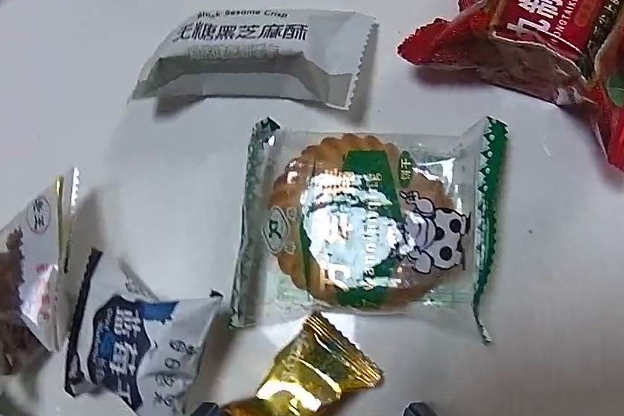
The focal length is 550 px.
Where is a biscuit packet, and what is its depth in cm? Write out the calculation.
Location: (370, 226)
Endpoints: (242, 215), (501, 231)
Size in the image = √((501 − 242)² + (231 − 215)²) = 259 px
True size ≈ 7.7 cm
Depth = focal length × true size ÷ size in the image = 550 × 7.7 ÷ 259 = 16.4 cm
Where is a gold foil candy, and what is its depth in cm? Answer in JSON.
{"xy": [296, 408], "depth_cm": 16.4}
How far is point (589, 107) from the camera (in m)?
0.142
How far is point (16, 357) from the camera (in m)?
0.176
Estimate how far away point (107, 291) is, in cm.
16.7
